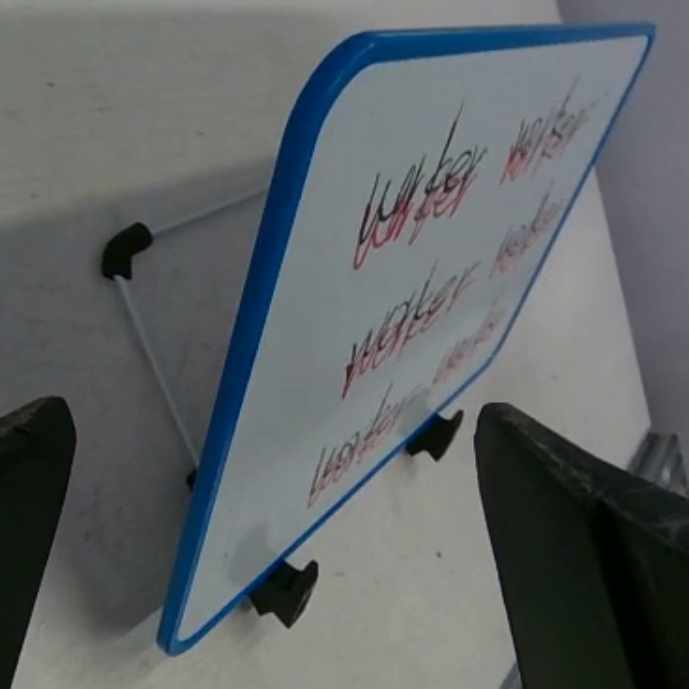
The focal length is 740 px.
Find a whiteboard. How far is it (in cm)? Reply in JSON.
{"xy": [437, 154], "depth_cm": 20.9}
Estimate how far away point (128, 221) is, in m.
0.290
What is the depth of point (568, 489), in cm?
9.9
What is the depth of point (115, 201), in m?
0.286
